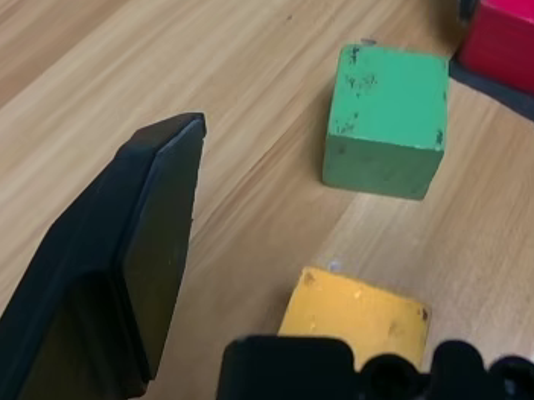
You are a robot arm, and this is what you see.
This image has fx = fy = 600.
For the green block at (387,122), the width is 3.8 centimeters.
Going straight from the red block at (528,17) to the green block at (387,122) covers 7.5 centimeters.
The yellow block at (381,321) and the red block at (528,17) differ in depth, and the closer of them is the yellow block.
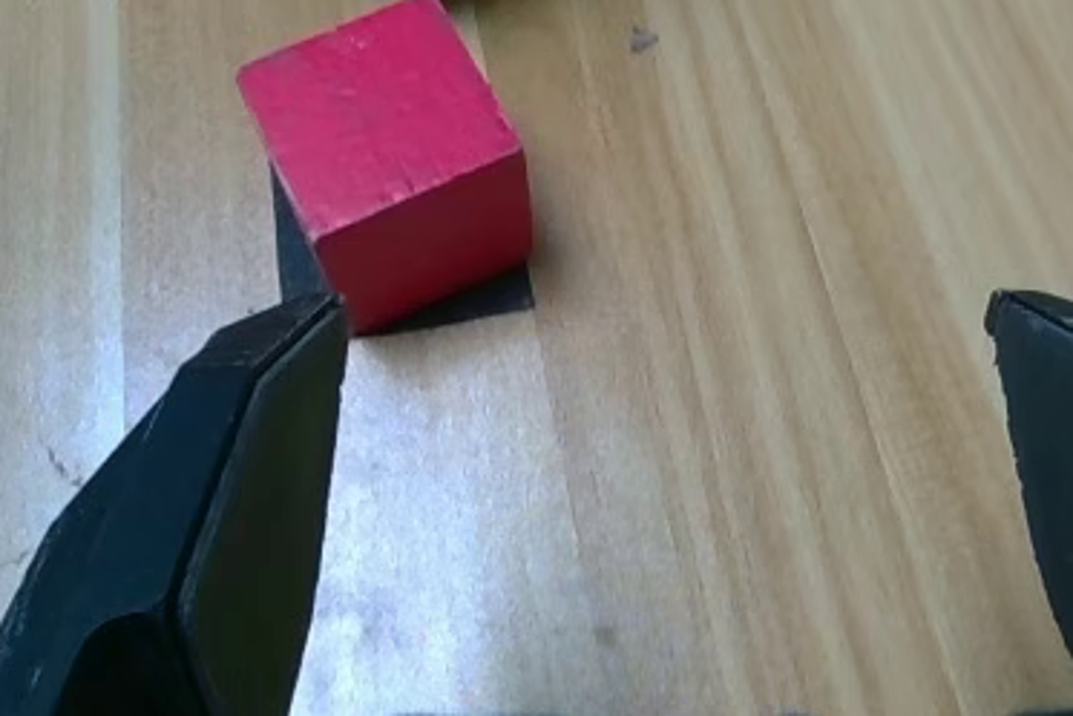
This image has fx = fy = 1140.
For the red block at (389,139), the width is 3.8 centimeters.
